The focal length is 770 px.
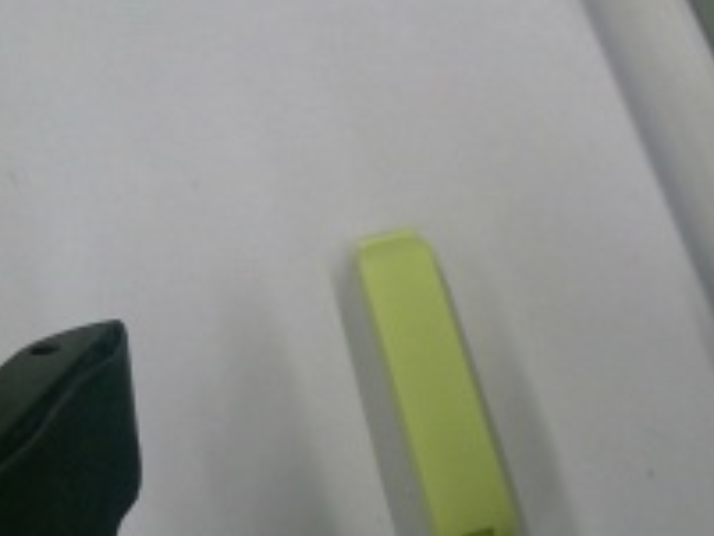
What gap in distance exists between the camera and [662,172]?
5.98 inches

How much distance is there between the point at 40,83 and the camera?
0.528 feet

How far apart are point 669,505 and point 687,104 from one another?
0.080 m

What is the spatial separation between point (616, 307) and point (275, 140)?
0.074 m

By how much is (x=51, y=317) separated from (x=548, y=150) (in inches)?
3.96

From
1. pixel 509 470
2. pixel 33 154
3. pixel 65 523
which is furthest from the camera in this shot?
pixel 33 154

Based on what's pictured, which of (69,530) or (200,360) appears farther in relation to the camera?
(200,360)

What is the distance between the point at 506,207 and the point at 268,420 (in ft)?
0.199

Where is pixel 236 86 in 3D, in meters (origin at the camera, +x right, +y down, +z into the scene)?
(-0.024, -0.037, 0.160)

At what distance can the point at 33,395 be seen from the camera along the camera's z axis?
7.6 cm

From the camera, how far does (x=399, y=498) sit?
0.438ft

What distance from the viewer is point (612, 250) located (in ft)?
0.482

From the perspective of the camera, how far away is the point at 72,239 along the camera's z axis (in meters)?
0.150

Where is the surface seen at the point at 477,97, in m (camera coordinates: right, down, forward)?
(0.025, -0.034, 0.158)

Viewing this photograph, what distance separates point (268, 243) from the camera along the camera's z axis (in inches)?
5.87

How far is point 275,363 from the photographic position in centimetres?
14.2

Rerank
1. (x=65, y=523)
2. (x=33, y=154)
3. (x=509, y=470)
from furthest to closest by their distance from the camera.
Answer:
(x=33, y=154) → (x=509, y=470) → (x=65, y=523)

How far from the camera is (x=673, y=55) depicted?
6.32 inches

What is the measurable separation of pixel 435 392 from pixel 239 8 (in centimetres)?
9.1

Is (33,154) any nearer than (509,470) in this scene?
No

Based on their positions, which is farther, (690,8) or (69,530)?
(690,8)

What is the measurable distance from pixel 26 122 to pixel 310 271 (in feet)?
0.215

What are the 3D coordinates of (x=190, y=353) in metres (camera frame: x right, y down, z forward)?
(-0.030, 0.016, 0.143)
